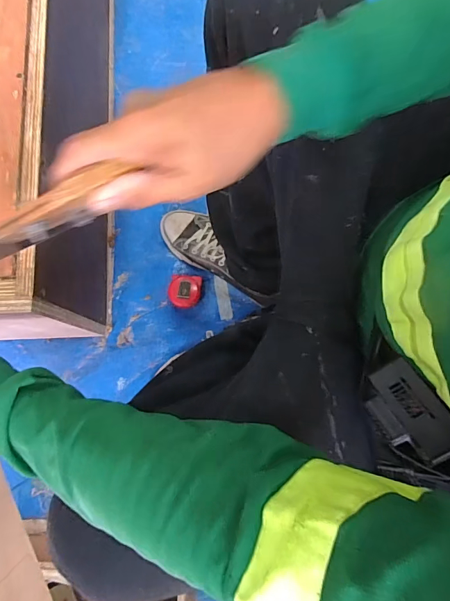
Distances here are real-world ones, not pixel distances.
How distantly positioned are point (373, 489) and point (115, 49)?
0.97m

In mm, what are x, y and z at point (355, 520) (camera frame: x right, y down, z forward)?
(61, 106, 198)

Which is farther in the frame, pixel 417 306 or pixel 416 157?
pixel 416 157

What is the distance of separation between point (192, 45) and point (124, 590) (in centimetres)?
99.1

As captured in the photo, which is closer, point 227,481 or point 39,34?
point 227,481

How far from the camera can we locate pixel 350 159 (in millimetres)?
384

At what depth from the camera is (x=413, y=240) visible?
329mm

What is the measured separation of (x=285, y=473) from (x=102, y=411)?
140 mm

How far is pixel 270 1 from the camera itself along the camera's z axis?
1.162 feet

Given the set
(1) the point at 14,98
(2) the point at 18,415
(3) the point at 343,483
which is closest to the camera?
(3) the point at 343,483

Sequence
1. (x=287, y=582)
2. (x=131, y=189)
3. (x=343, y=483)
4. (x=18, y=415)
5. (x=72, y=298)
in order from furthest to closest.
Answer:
1. (x=72, y=298)
2. (x=18, y=415)
3. (x=131, y=189)
4. (x=343, y=483)
5. (x=287, y=582)

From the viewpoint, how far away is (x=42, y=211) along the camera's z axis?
0.26 meters

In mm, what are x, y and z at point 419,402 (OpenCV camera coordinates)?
(145, 77, 316)

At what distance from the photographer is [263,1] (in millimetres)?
354

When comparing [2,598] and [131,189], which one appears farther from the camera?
[2,598]

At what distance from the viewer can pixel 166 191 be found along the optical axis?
262 millimetres

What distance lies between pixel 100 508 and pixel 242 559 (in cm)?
10.1

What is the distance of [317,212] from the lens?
38.7 cm

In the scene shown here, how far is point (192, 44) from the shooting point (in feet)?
2.86

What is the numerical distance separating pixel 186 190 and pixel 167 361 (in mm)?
512

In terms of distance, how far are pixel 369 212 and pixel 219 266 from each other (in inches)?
12.93

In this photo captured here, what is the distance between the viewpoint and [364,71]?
0.28 metres

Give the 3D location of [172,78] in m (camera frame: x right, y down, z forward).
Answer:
(-0.122, -0.498, 0.844)
